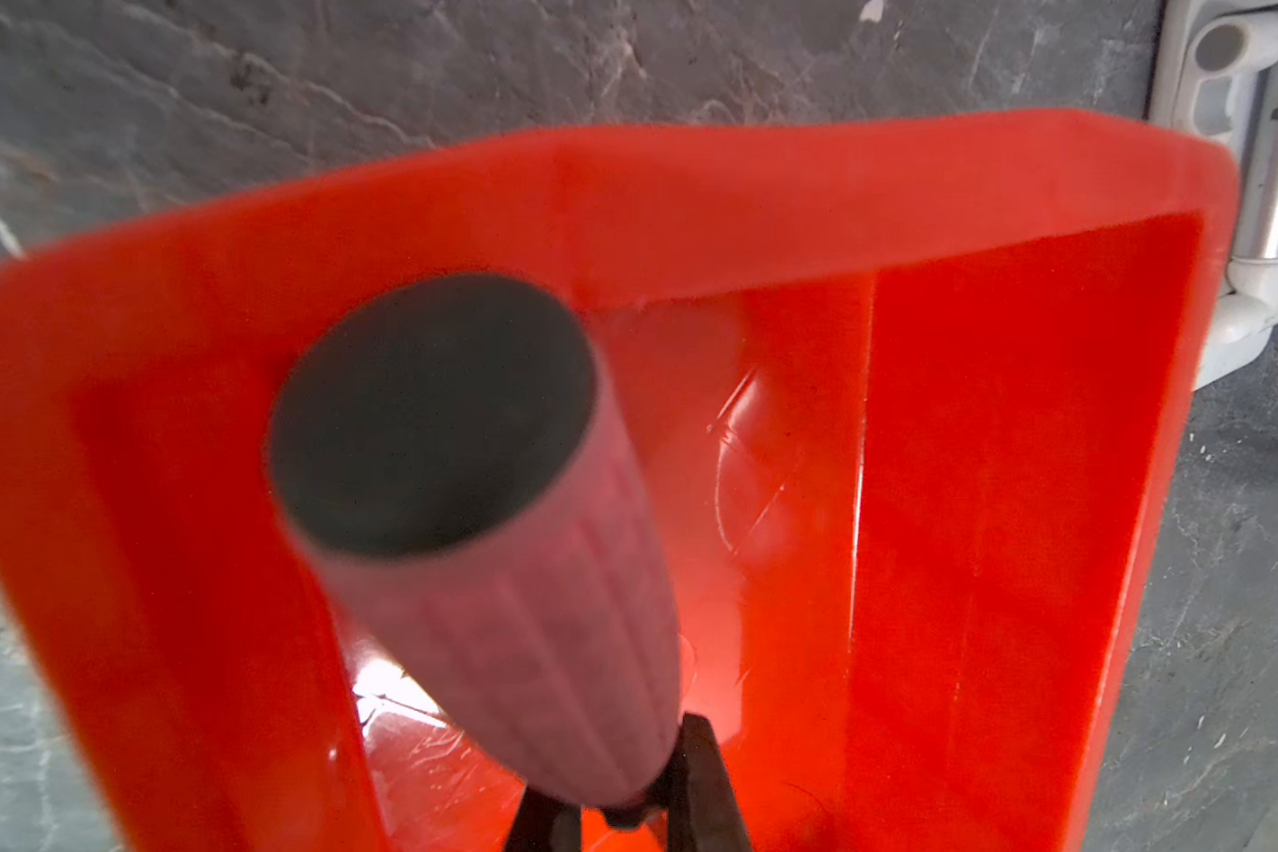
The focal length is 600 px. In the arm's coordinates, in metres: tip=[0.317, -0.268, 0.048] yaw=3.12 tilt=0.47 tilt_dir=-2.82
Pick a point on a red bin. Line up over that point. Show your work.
Red bin: at (966, 492)
Spot straight below the gripper: (541, 625)
Offset right in the picture ≈ 0.077 m
Offset up in the picture ≈ 0.028 m
Picture right, in the arm's axes = (cos(yaw), sin(yaw)) = (cos(3.12), sin(3.12)) = (-1.000, 0.022)
Picture up, in the arm's axes = (-sin(yaw), cos(yaw)) = (-0.022, -1.000)
Move = offset right × picture right + offset up × picture up = 0.077 × (-1.000, 0.022) + 0.028 × (-0.022, -1.000) = (-0.078, -0.026) m
Goal = tip + move = (0.317, -0.268) + (-0.078, -0.026) = (0.239, -0.294) m
Distance to move = √((-0.078)² + (-0.026)²) = 0.082 m
Lined up already (within 0.02 m)? 0.082 ≥ 0.02, so no
